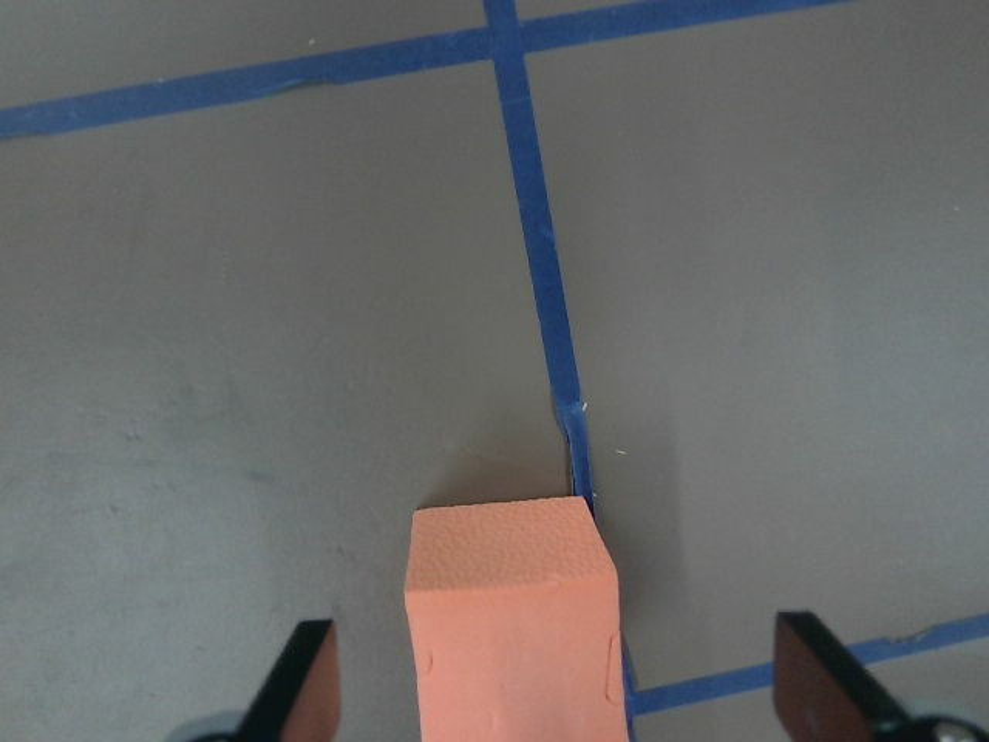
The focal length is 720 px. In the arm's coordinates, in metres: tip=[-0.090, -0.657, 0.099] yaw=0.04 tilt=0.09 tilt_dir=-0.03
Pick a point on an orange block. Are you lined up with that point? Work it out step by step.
Orange block: at (510, 580)
Going straight down, the gripper lands at: (529, 565)
Offset right in the image ≈ -0.005 m
Offset up in the image ≈ -0.002 m
Image right, in the arm's axes = (cos(yaw), sin(yaw)) = (cos(0.04), sin(0.04)) = (0.999, 0.040)
Image up, in the arm's axes = (-sin(yaw), cos(yaw)) = (-0.040, 0.999)
Move = offset right × image right + offset up × image up = -0.005 × (0.999, 0.040) + (-0.002) × (-0.040, 0.999) = (-0.005, -0.002) m
Target = tip + move = (-0.090, -0.657) + (-0.005, -0.002) = (-0.095, -0.659) m
Length of the move = √((-0.005)² + (-0.002)²) = 0.005 m
Lined up (within 0.02 m)? 0.005 < 0.02, so yes
